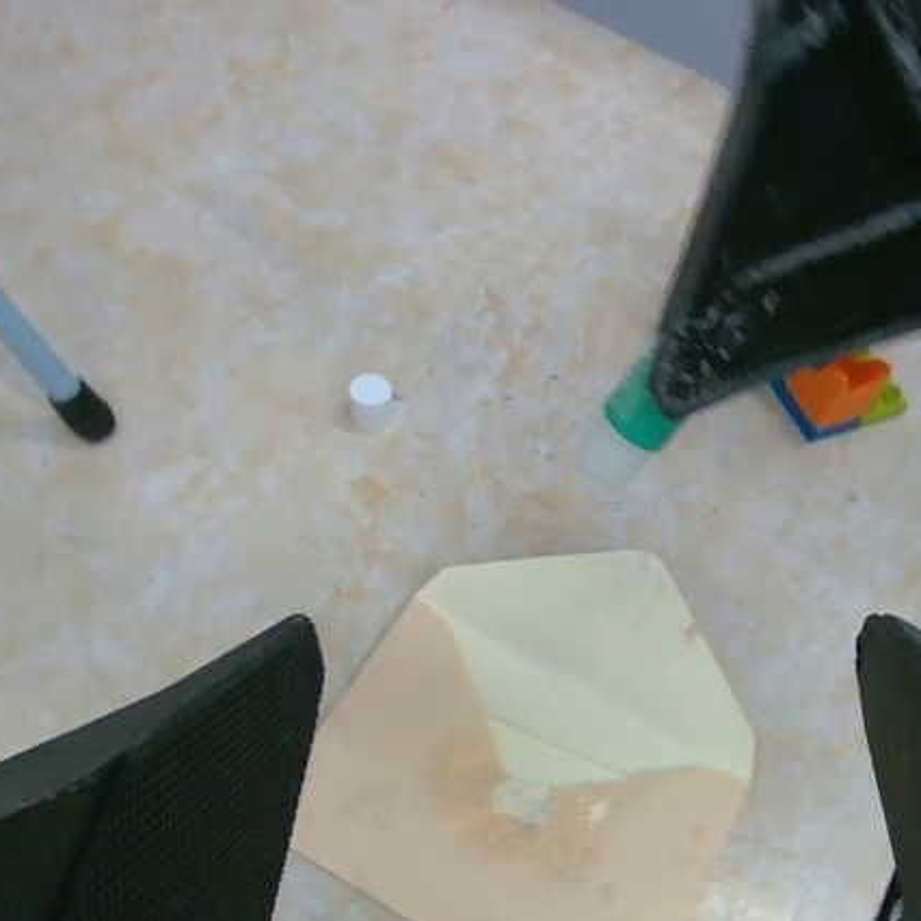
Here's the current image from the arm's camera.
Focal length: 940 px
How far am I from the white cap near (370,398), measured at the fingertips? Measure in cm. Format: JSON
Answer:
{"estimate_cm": 31.2}
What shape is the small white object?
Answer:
A short cylinder
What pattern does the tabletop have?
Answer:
It has a mottled, stone-like pattern in beige, cream and pale grey.
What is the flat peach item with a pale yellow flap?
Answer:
An opened paper envelope
